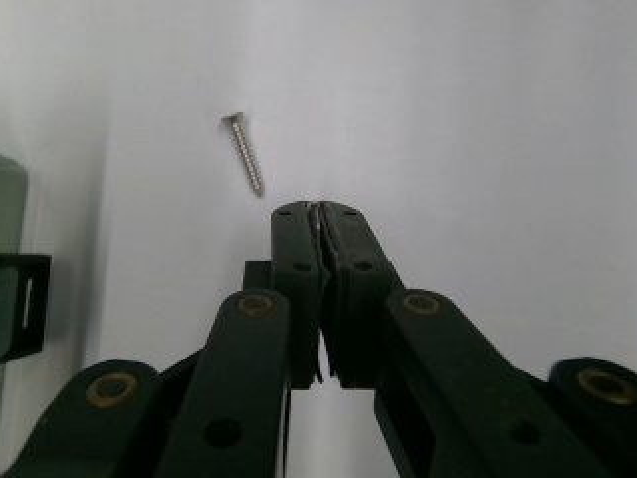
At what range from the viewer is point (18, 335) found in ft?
0.34

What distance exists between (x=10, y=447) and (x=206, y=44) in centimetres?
12.8

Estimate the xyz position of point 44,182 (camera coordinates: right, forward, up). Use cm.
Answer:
(-7.9, 11.8, 1.6)

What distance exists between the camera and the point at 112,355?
0.12 meters

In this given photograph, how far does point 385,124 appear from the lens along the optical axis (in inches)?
5.08

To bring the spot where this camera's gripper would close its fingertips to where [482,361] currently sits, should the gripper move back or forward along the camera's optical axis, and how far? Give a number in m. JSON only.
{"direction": "back", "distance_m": 0.053}

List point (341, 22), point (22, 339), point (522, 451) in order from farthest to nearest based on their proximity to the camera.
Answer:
point (341, 22), point (22, 339), point (522, 451)

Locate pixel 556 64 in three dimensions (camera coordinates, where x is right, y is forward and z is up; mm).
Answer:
(71, 135, 52)

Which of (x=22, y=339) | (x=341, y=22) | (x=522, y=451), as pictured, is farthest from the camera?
(x=341, y=22)

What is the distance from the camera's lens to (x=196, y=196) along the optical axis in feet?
0.40

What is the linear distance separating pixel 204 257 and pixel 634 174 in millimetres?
131

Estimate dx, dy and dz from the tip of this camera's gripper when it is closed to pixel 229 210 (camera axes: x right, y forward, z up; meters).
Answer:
(-0.027, 0.012, 0.010)

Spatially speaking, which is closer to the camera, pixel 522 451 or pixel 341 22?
pixel 522 451

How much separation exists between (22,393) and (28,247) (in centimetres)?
4.1

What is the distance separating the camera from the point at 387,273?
79 millimetres

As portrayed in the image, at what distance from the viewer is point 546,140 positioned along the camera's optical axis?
0.440 feet

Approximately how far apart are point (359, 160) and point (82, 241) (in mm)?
83

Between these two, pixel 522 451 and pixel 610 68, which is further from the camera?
pixel 610 68

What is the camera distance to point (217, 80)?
0.406ft

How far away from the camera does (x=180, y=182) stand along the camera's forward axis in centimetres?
12.2

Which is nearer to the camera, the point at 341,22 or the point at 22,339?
the point at 22,339

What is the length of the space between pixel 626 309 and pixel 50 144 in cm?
17.6

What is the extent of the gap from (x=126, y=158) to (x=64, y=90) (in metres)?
0.03

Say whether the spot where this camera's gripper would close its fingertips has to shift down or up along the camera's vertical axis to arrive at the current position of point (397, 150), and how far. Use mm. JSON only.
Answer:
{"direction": "up", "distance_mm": 28}

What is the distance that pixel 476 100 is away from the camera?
0.13 metres

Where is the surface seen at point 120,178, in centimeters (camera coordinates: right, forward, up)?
(-5.7, 12.0, 1.8)

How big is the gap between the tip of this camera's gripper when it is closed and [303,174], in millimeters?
26
